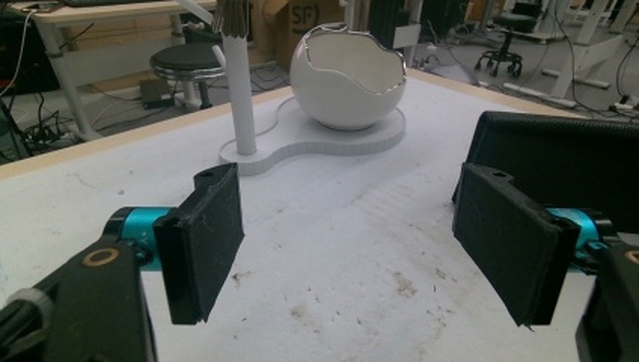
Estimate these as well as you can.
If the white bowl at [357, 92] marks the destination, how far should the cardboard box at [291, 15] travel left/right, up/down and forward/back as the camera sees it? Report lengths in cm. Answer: 24.7 cm to the right, 113.5 cm down, 208.2 cm back
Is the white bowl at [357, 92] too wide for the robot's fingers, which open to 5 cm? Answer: Yes
